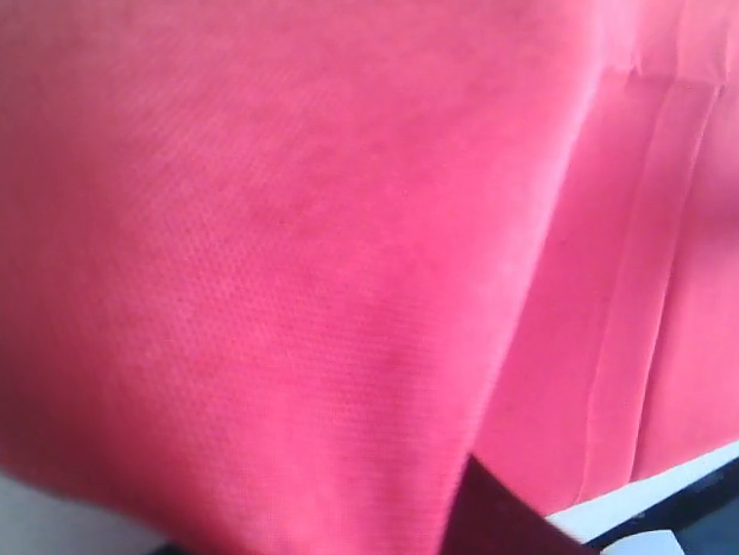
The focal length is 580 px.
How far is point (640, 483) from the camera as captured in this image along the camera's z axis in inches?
16.80

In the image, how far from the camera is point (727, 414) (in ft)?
1.531

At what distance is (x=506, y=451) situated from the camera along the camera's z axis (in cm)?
33.8

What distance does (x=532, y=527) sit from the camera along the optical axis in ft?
0.216

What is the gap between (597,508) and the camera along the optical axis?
0.407 m

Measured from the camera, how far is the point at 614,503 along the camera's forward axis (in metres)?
0.418

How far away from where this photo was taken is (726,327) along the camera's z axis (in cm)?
42.9

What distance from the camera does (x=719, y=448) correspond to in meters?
0.479

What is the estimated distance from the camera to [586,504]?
396 mm
